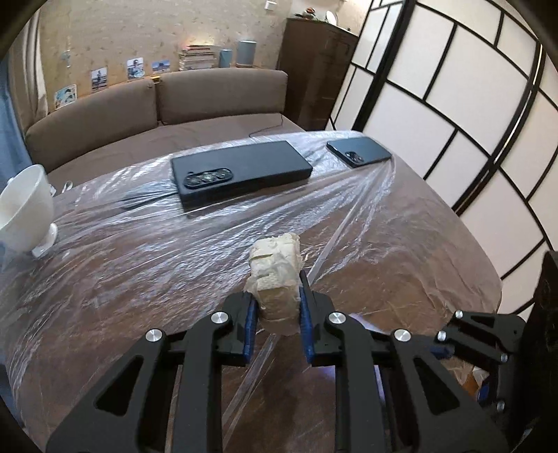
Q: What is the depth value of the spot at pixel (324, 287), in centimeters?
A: 16.7
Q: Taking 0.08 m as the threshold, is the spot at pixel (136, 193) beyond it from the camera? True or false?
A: True.
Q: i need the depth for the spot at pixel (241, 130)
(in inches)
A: 47.2
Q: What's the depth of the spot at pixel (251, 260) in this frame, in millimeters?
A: 105
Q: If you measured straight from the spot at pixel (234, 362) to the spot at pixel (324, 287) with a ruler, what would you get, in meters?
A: 0.114
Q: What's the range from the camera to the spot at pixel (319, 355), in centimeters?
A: 6.4
